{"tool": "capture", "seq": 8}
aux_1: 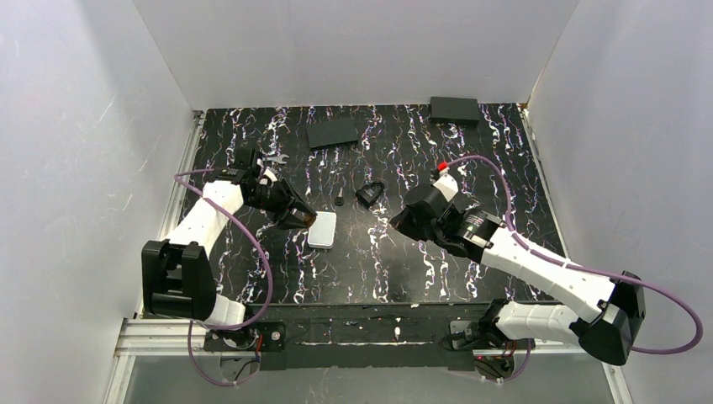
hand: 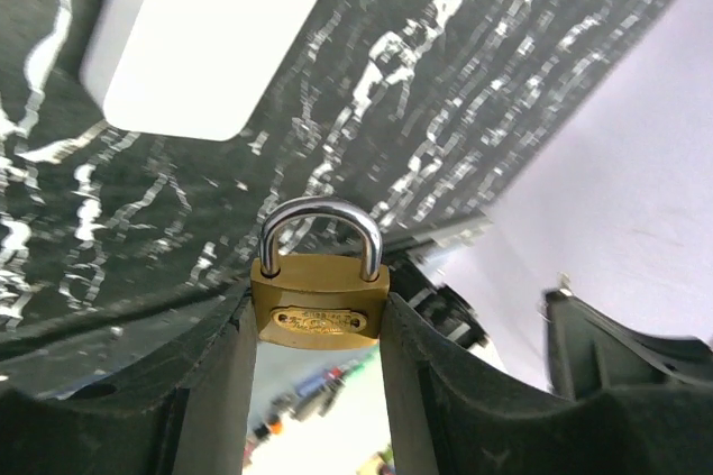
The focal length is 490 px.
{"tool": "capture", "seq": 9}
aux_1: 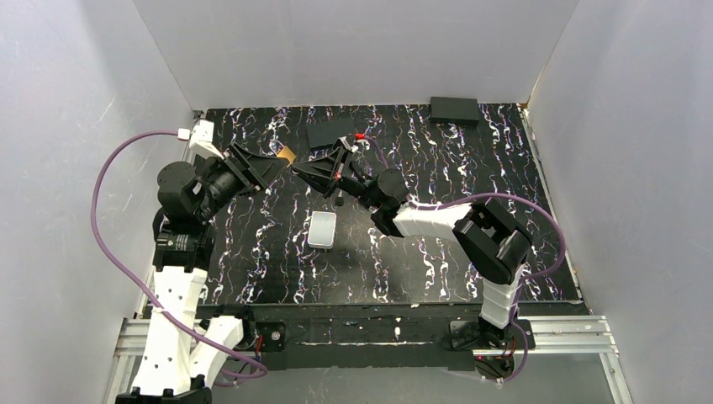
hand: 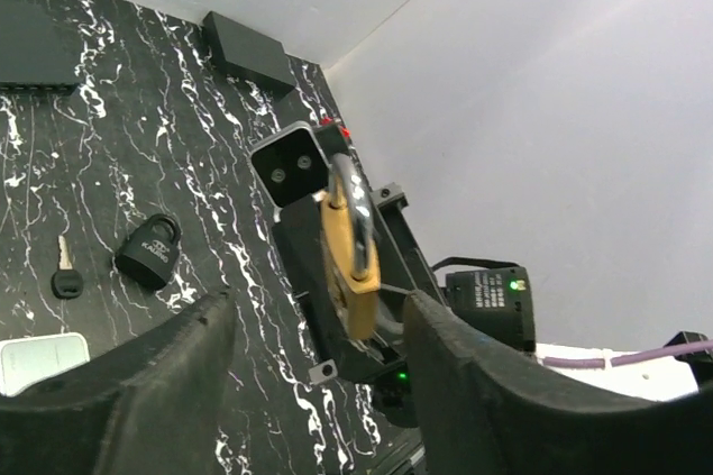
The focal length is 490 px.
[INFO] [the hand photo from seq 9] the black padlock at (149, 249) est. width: 2.3 inches
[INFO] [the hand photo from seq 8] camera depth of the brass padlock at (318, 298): 5.1 inches
